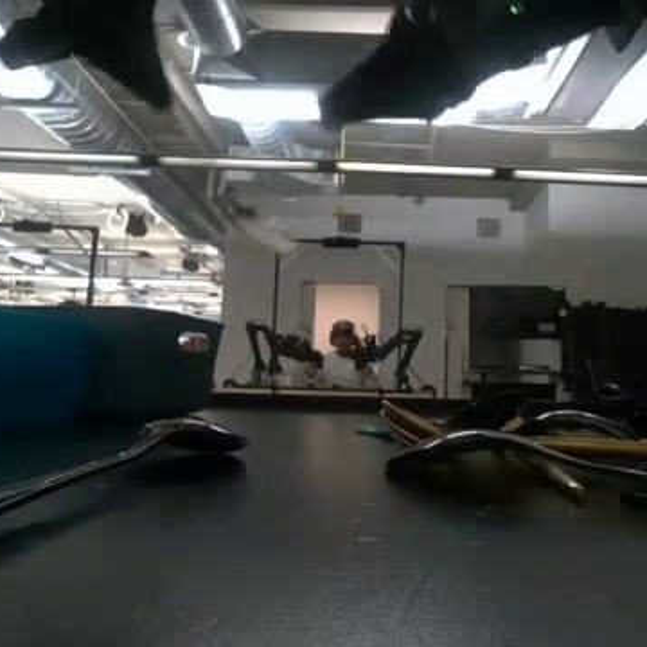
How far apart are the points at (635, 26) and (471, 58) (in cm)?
14.0
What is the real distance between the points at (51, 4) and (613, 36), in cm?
37.6
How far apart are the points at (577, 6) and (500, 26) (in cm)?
5.2
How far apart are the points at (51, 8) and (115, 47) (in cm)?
5.2
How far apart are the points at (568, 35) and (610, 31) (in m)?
0.037
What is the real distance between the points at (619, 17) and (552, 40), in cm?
4.5
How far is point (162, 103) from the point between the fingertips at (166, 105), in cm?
0.7
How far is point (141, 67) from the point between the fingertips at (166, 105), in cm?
3.1
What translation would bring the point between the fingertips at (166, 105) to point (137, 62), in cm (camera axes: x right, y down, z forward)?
-0.9, -1.9, -2.7
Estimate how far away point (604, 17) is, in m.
0.386
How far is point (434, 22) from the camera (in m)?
0.346
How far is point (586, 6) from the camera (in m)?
0.373
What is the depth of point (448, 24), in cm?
30.4
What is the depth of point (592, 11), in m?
0.377
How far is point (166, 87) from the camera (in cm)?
41.7
